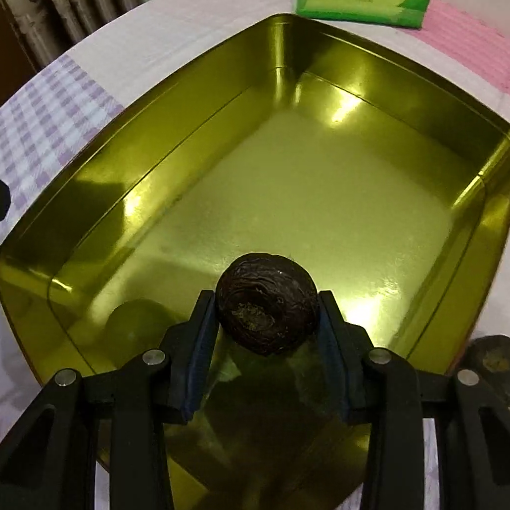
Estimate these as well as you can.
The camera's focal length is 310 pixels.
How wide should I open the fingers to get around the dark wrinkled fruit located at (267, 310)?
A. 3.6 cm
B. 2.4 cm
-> A. 3.6 cm
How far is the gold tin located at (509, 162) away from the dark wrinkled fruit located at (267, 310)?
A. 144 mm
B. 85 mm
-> A. 144 mm
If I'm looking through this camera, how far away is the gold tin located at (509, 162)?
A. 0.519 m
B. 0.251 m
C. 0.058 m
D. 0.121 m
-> D. 0.121 m
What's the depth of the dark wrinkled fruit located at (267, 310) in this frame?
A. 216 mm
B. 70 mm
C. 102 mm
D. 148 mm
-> C. 102 mm
